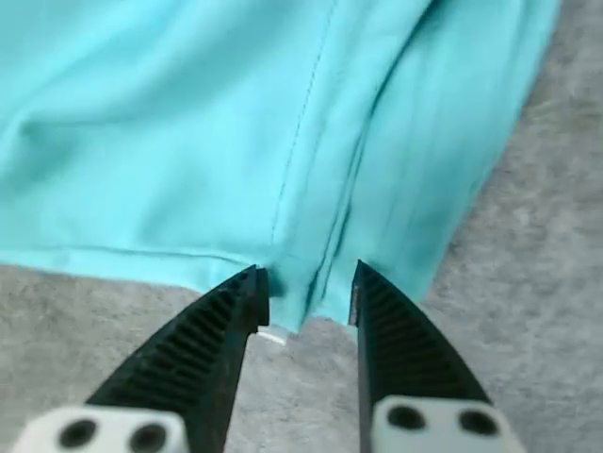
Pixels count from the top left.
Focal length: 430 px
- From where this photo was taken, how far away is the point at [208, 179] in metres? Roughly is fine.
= 0.14
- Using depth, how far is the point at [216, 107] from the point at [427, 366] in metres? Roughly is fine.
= 0.10
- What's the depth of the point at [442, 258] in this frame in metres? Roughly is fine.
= 0.16
